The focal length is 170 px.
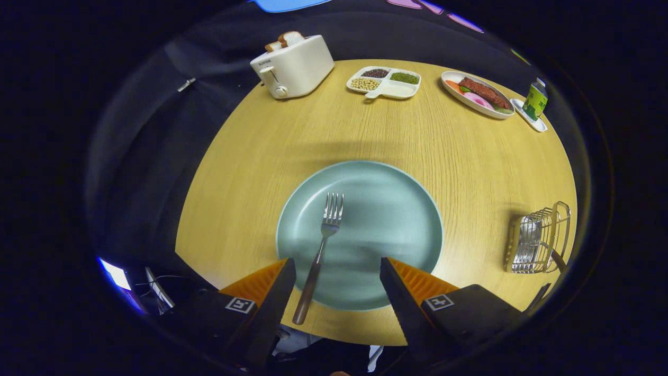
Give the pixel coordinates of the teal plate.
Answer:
[398,209]

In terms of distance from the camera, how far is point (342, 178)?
23.2 cm

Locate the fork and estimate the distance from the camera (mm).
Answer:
(322,247), 203 mm

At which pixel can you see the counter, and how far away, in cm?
[250,172], 30.0 cm

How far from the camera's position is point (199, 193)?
32.6cm

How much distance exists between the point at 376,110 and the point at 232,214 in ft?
1.128

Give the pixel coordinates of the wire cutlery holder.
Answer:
[541, 239]

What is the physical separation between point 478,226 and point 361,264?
16.9 centimetres

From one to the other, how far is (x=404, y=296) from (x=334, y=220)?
0.145 metres

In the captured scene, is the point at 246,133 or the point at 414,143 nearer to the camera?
the point at 414,143

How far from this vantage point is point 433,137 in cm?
23.8

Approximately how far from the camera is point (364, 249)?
0.194m

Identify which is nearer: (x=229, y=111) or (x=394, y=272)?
(x=394, y=272)

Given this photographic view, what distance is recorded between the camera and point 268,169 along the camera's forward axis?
0.290 meters

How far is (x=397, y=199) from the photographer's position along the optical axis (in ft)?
0.680

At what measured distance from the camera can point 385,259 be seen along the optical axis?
13.5 centimetres

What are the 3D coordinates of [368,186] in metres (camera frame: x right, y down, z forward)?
(0.045, -0.002, 0.223)

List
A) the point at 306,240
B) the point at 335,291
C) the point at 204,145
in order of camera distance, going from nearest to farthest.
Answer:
the point at 335,291 < the point at 306,240 < the point at 204,145

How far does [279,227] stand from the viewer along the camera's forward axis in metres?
0.207

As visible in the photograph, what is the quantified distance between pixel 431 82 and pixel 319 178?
1.341ft

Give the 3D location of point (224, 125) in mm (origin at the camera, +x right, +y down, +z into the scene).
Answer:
(-347, -231, 439)
